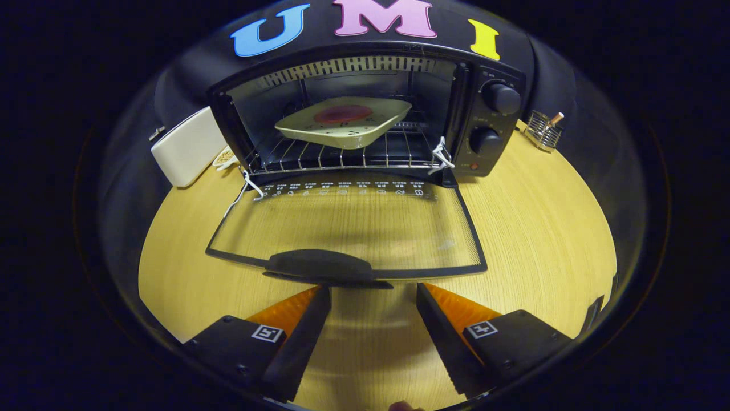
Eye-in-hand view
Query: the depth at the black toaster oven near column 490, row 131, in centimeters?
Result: 14.7 centimetres
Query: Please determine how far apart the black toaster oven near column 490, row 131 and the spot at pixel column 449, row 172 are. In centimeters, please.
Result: 7.8 centimetres
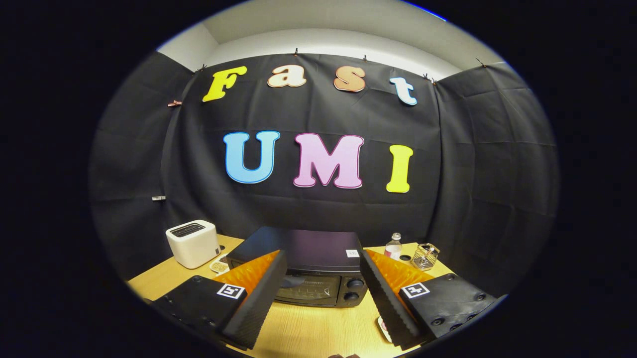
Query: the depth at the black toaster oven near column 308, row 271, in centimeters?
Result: 28.1 centimetres
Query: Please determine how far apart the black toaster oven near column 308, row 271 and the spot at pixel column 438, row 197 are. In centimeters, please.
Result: 106.9 centimetres
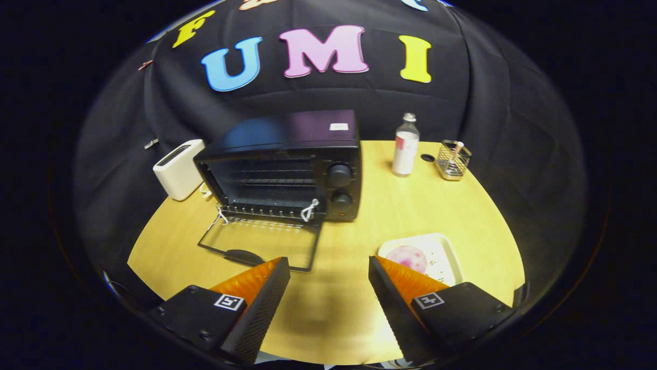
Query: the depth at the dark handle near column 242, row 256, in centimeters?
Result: 29.0 centimetres
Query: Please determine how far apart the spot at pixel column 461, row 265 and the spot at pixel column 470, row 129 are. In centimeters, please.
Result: 91.9 centimetres
